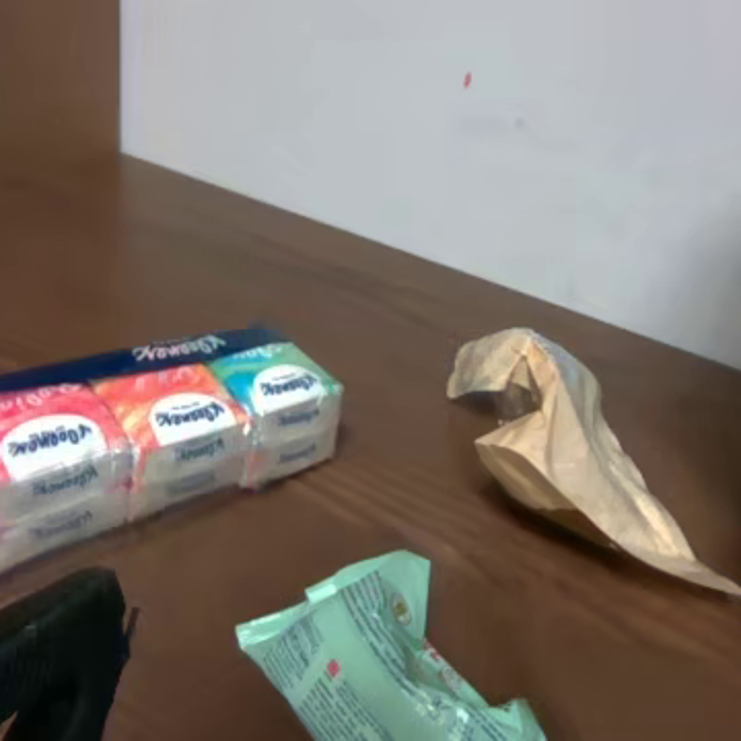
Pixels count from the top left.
Does the TCP fall short of the tissue pack near (182,418) after 10in along its heading? Answer: nope
What is the projected distance from the fingertips to the beige packet near (552,453) along the approach direction (inches)? Answer: 8.6in
From the fingertips, how would one move along the gripper's axes to arrive at the light green packet near (342,651) (inches)? Answer: 1.5in to the left; 4.7in down; 3.8in forward
how far sideways is the beige packet near (552,453) from the tool tip
Give it in inches. Answer: 2.1in to the right
Work out how far left or right the tissue pack near (182,418) is from the claw. Give it in inches. Answer: 4.6in to the left
